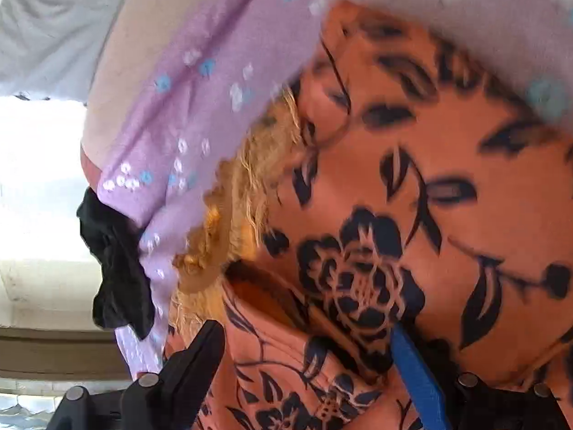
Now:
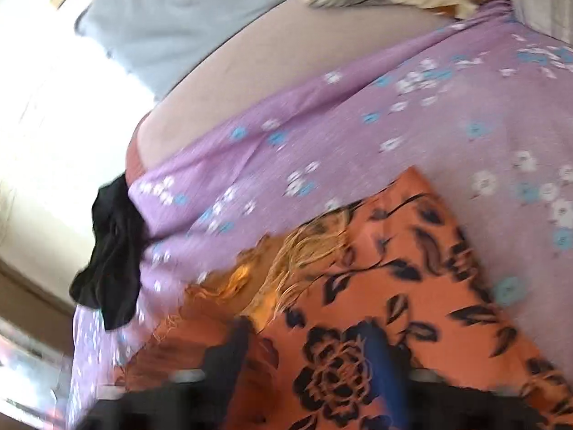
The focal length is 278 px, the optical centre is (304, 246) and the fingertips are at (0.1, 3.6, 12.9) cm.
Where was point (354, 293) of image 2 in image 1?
[331, 175]
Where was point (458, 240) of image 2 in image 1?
[439, 43]
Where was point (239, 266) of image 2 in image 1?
[207, 210]
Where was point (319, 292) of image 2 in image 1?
[292, 194]
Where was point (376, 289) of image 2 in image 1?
[357, 157]
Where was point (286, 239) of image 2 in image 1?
[238, 153]
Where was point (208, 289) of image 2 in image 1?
[192, 251]
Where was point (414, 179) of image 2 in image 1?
[346, 8]
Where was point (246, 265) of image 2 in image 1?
[212, 205]
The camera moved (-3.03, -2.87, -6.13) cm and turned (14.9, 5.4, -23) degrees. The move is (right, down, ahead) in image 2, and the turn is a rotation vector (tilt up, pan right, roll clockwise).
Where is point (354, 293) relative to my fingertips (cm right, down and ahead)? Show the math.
In image 1: (331, 175)
Lens distortion: small
Without the rotation = (331, 175) rotated by (-14.9, -5.4, 23) degrees = (315, 258)
Parallax in x = 315 - 354 = -39 px
Pixels from centre = 315 - 304 = 11 px
Depth = (focal length * move right - pixels from centre * move ahead) / parallax = (278 * (-3.03) - 11 * (-6.13)) / (-39) = (-842.34 - (-67.43)) / (-39) = -774.91 / (-39) = 19.9 cm
Right of the camera = (x - centre x) * depth / focal length = (354 - 304) * 19.9 / 278 = 3.6 cm
Down from the camera = (y - centre y) * depth / focal length = (293 - 246) * 19.9 / 278 = 3.4 cm
From the fingertips = (right, down, depth) - fingertips = (3.6, 3.4, 19.9) - (0.1, 3.6, 12.9) = (3.5, -0.2, 7.0) cm
Would closing now pinch that exact spot? no
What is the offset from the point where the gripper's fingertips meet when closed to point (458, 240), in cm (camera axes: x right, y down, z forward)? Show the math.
In image 1: (439, 43)
Lens distortion: too large to triangulate
Depth by eye ≈ 18.2 cm
Right of the camera ≈ 11.2 cm
Down from the camera ≈ -0.5 cm
From the fingertips = (right, down, depth) - fingertips = (11.2, -0.5, 18.2) - (0.1, 3.6, 12.9) = (11.1, -4.1, 5.3) cm
Would closing now pinch that exact spot? no
